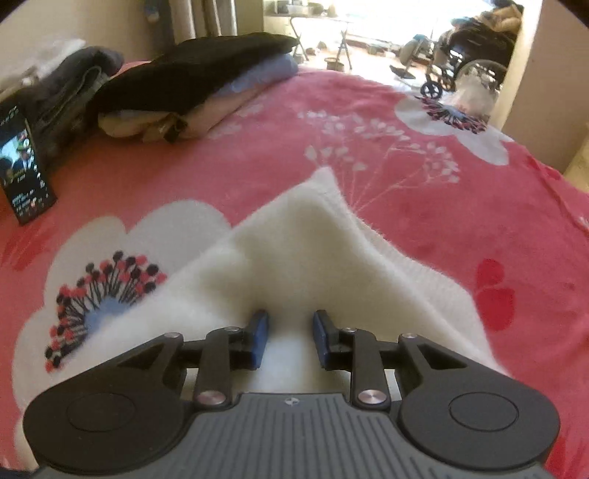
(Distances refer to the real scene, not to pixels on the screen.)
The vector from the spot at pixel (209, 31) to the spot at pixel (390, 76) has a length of 1.428 metres.
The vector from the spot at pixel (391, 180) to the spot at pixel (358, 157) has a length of 0.045 metres.
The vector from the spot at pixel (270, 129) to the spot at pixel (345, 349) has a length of 0.275 metres.
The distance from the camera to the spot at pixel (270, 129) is 0.299 metres.
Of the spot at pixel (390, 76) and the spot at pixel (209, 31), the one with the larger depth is the spot at pixel (390, 76).
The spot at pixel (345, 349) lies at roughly 0.097 metres from the camera.
